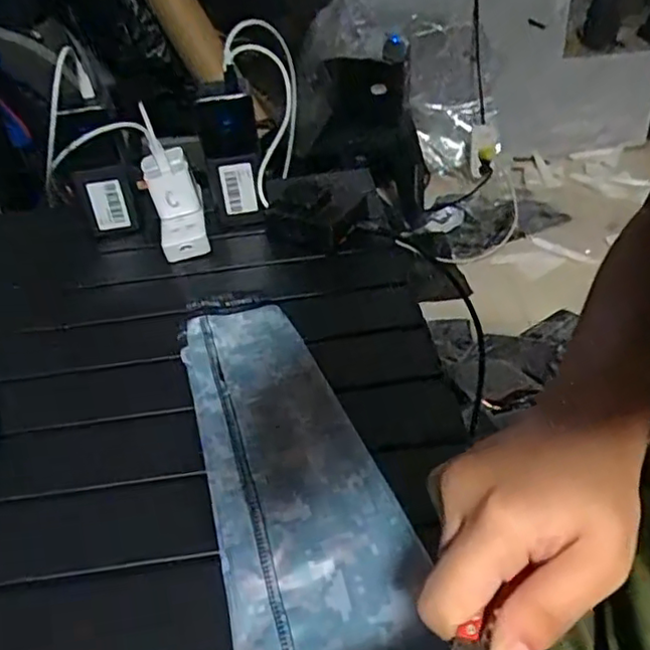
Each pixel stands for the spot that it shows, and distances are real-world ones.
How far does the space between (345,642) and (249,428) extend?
0.153m

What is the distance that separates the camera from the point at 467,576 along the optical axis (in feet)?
0.705

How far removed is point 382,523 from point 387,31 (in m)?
1.211

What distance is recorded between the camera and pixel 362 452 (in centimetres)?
38.6

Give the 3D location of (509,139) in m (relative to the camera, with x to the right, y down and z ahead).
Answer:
(0.464, -0.467, 1.580)

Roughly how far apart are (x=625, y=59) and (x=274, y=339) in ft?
4.865

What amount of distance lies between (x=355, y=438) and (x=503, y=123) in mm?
1365

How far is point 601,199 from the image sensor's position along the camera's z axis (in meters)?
1.468

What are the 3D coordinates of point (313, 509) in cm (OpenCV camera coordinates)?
(-0.7, 10.6, 36.1)

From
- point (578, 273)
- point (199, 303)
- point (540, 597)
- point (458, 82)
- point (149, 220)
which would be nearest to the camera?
point (540, 597)

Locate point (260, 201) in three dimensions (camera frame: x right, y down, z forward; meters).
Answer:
(-0.063, -0.120, 0.609)

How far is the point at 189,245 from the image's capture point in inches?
22.88

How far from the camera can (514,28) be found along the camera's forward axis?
4.796ft

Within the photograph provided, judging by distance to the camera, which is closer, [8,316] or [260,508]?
[260,508]

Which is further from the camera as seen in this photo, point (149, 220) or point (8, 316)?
point (149, 220)

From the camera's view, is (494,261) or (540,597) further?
(494,261)

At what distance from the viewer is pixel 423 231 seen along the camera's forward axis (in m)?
1.365

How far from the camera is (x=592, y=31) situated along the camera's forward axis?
4.935 ft

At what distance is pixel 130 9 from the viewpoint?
114.2cm

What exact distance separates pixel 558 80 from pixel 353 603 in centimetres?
153.6

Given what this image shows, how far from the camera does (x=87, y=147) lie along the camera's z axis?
571mm

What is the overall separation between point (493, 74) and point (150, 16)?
0.796 metres

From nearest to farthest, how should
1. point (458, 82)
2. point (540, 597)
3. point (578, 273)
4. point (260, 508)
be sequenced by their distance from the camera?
1. point (540, 597)
2. point (260, 508)
3. point (578, 273)
4. point (458, 82)
